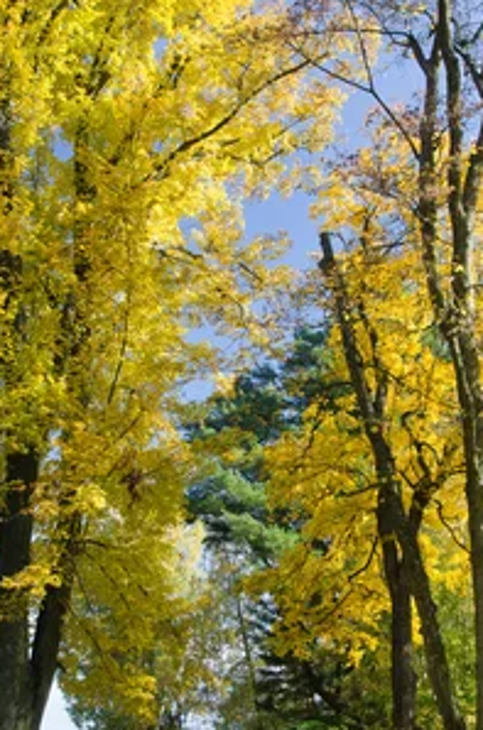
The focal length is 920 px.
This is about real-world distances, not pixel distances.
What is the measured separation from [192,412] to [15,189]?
275 cm

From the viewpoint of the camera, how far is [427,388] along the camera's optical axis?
11465mm

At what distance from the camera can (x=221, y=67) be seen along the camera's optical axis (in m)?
9.59

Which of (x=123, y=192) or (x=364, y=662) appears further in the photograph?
(x=364, y=662)

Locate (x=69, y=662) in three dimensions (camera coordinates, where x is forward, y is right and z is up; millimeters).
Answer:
(9599, -1801, -3128)

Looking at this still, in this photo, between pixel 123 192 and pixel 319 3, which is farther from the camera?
pixel 319 3

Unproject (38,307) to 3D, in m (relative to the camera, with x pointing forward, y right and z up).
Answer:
(8.82, -1.94, 0.55)

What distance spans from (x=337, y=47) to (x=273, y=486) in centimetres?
530

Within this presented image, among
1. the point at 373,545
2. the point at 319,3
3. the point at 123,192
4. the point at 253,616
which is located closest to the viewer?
the point at 123,192

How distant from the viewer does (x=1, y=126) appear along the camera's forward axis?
9.21m

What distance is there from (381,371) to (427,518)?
301cm

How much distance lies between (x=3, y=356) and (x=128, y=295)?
1.33 m

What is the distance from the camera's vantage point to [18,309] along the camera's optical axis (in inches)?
342

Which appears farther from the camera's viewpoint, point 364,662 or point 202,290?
point 364,662

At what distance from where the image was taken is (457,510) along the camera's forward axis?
12.0 meters

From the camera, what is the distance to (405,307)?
37.4ft

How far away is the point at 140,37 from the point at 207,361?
141 inches

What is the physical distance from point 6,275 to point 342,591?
635 cm

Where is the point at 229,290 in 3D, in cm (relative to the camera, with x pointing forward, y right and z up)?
(959, -13, 77)

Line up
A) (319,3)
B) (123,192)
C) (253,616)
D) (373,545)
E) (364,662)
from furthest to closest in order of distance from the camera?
1. (253,616)
2. (364,662)
3. (373,545)
4. (319,3)
5. (123,192)

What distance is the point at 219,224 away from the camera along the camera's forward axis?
1031cm

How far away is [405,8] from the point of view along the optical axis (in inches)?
426

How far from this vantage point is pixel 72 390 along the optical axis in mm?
8614
